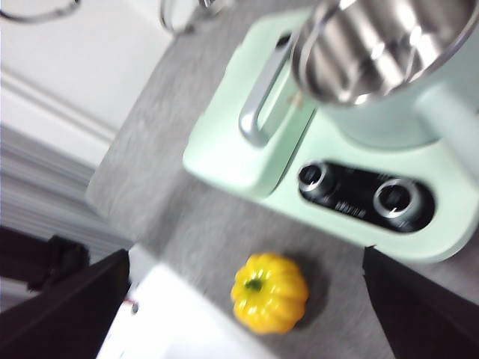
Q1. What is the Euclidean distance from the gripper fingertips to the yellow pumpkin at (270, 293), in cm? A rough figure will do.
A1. ~23 cm.

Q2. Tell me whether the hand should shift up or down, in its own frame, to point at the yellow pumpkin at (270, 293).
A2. Down.

